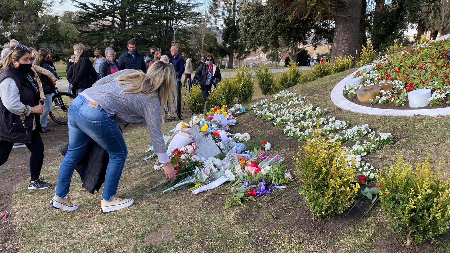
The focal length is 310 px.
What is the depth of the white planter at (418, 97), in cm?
432.4
